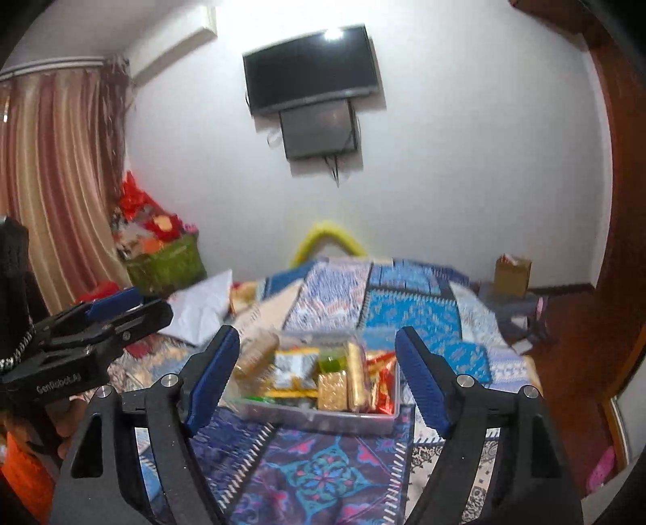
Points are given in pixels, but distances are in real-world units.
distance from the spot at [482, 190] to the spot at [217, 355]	149.5 cm
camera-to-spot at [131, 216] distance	159.9 cm
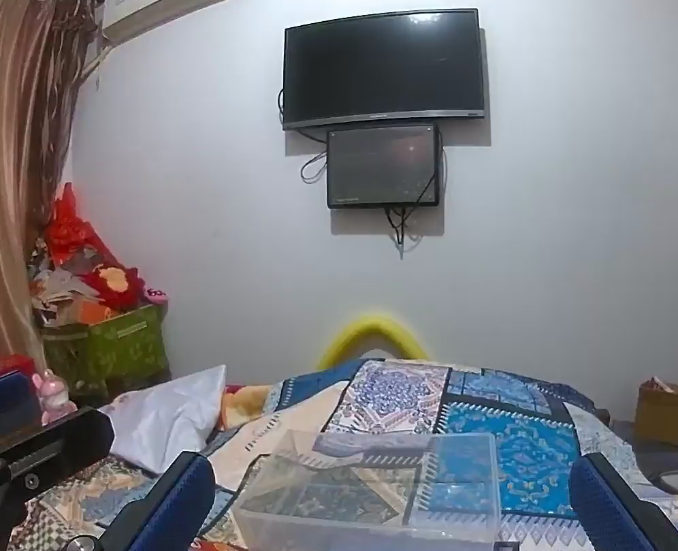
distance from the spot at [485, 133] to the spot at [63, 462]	151.3 cm
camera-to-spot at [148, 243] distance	184.9 cm
